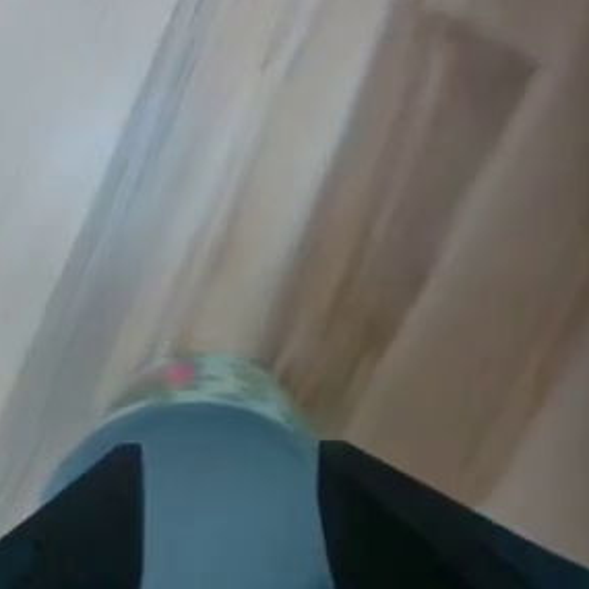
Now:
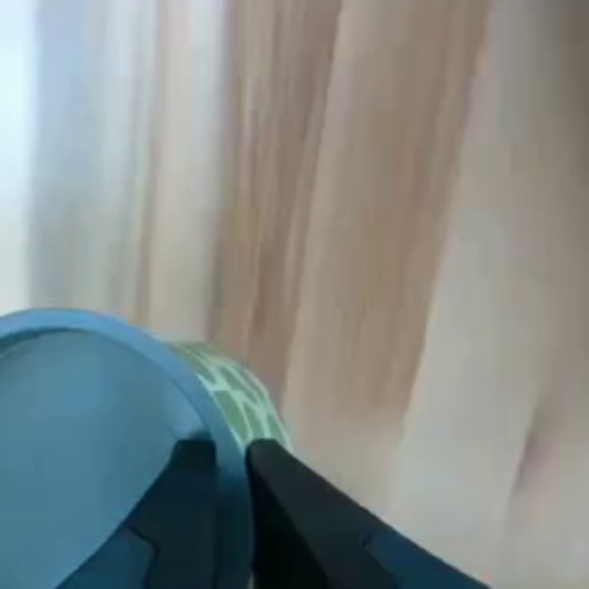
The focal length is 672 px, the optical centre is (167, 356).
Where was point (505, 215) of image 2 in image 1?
hidden
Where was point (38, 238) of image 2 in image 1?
[19, 405]
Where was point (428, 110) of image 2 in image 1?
[481, 428]
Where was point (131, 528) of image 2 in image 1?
on the gripper
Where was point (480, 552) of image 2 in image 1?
out of view
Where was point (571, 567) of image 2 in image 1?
out of view
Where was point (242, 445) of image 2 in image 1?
on the gripper
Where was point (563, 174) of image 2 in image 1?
out of view
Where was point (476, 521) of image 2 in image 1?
out of view
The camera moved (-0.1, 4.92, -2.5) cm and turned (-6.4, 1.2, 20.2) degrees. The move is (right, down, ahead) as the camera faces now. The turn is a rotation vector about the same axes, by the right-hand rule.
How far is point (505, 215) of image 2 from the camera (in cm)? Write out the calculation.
Match in image 1: hidden, so can't triangulate
Depth by eye ~ 23.2 cm
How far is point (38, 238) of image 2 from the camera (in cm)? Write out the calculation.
Match in image 1: (19, 405)
Lens distortion: small
With the camera's turn undone = (19, 405) rotated by (6.4, -1.2, -20.2) degrees = (18, 382)
Parallax in y = 382 - 238 = 144 px
Pixels from centre = 382 - 356 = 26 px
Depth = (focal length * move down - pixels from centre * move ahead) / parallax = (672 * 4.92 - 26 * (-2.5)) / 144 = (3306.24 - (-65)) / 144 = 3371.24 / 144 = 23.4 cm
